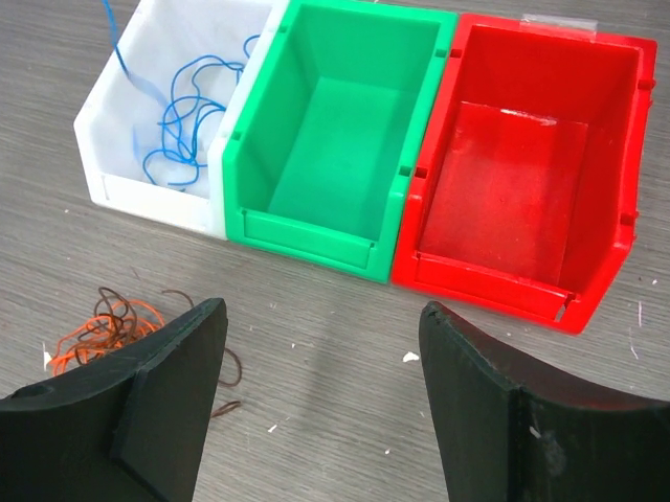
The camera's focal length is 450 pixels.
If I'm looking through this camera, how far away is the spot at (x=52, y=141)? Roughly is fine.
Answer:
42 cm
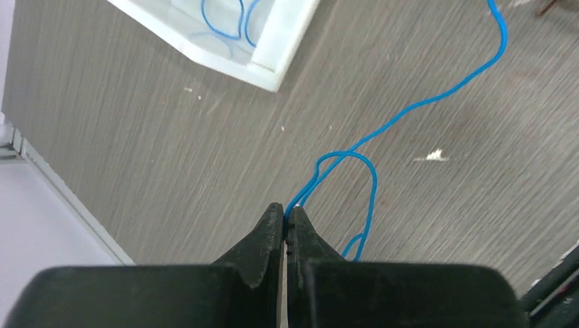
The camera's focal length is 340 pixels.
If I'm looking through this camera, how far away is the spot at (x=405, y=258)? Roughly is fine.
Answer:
26 cm
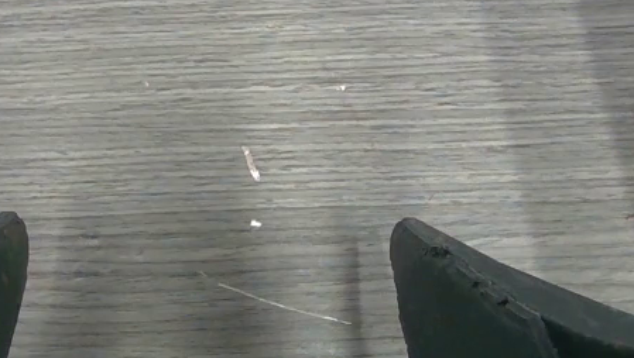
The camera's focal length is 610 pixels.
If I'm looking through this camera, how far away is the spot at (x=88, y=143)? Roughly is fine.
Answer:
17 cm
